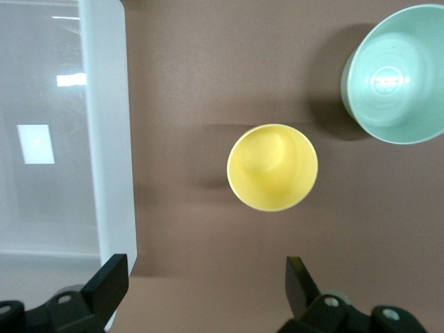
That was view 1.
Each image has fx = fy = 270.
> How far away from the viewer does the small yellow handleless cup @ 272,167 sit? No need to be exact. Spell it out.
Three hundred ten millimetres
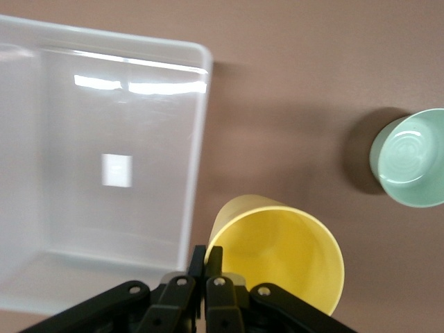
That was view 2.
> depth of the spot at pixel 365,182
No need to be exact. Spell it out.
Three hundred seventy-three millimetres
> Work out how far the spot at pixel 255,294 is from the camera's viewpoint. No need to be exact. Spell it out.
One hundred nine millimetres
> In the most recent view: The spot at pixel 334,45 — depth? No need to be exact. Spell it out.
Three hundred thirty millimetres
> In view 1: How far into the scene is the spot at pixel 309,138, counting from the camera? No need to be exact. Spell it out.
Three hundred four millimetres
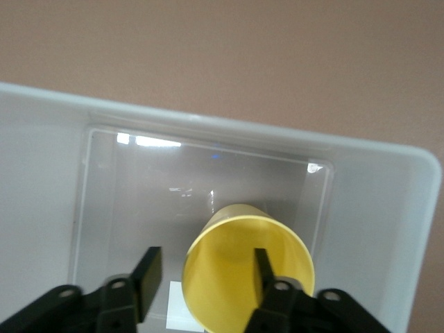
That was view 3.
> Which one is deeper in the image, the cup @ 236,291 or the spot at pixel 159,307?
The spot at pixel 159,307
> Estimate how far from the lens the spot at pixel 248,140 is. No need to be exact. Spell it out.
Two hundred twenty-five millimetres
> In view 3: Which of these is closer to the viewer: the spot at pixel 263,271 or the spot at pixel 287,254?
The spot at pixel 263,271
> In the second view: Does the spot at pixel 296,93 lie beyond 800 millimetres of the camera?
No
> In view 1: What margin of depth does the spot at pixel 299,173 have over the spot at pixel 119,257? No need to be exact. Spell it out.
One hundred twenty-four millimetres
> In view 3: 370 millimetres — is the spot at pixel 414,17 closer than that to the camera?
Yes
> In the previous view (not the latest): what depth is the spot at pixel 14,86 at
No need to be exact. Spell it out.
Three hundred eighteen millimetres
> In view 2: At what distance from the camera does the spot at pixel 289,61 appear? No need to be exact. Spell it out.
Three hundred thirty-six millimetres
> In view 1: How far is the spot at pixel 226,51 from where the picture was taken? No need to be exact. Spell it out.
Two hundred eighty-one millimetres
